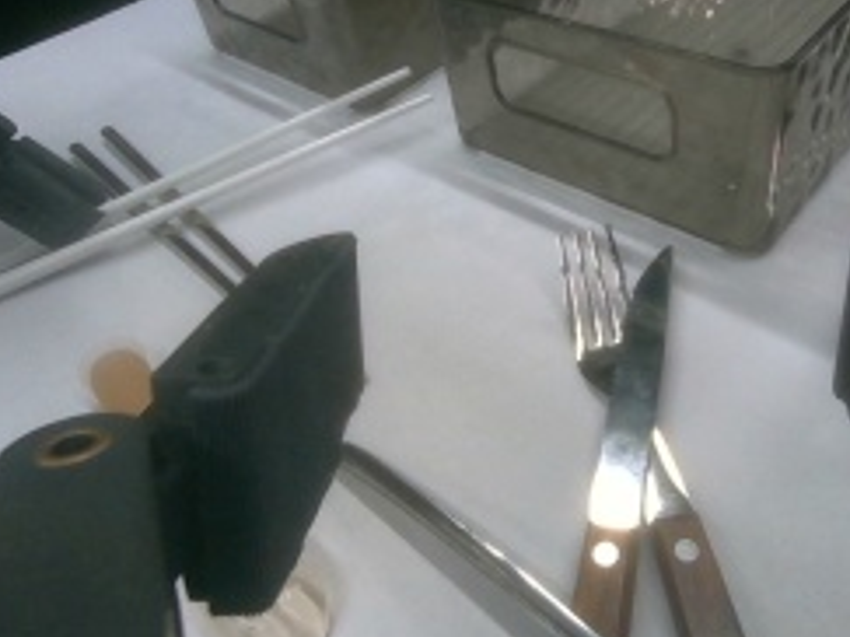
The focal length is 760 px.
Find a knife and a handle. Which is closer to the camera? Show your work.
Knife: at (617, 495), depth ≈ 19.9 cm
Handle: at (694, 582), depth ≈ 17.8 cm
Comparison: 17.8 < 19.9
Closer to the camera: handle
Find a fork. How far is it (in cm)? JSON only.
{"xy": [596, 292], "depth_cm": 26.7}
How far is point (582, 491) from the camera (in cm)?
21.0
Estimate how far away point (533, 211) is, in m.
0.31
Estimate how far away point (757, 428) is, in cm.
21.9
